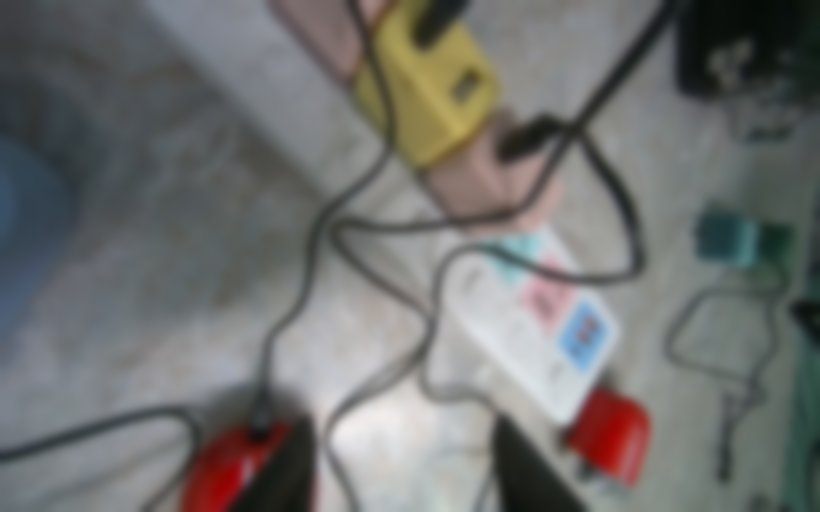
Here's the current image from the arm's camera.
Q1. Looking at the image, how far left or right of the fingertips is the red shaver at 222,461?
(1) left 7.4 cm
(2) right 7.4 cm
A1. 1

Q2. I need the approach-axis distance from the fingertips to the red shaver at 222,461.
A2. 0.7 cm

